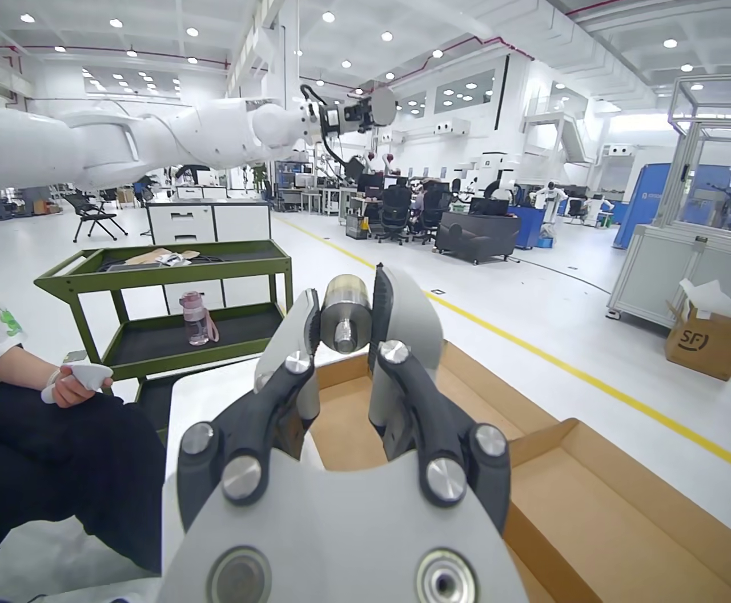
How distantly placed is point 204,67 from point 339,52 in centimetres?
317.5

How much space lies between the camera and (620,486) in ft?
1.255

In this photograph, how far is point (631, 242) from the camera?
1976mm

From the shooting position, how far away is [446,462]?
59 millimetres

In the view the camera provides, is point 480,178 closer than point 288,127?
No

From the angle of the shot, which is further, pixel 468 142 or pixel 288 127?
pixel 468 142

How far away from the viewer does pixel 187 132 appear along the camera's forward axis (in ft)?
1.498

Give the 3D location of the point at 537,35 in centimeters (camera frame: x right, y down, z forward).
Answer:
(268.9, -371.5, 360.4)

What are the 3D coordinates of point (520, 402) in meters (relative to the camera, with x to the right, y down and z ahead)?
(0.345, 0.235, 0.549)

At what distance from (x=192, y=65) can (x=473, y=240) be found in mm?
7268

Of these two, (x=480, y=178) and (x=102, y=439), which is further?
(x=480, y=178)

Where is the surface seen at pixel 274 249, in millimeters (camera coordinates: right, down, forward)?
(-328, -164, 1117)

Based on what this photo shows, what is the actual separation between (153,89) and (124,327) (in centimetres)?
761.8

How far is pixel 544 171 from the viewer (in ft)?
17.187

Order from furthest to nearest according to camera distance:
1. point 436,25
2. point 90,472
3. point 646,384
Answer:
point 436,25
point 646,384
point 90,472

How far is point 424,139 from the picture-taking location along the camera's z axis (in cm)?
637.4

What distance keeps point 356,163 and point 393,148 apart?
272.83 inches

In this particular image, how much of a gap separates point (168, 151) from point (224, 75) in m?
7.981

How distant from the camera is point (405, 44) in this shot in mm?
5065

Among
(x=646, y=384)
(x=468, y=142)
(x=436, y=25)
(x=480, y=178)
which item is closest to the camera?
(x=646, y=384)

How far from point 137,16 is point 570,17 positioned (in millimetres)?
7100

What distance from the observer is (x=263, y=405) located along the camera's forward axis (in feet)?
0.246

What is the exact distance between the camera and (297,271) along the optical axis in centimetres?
308.2
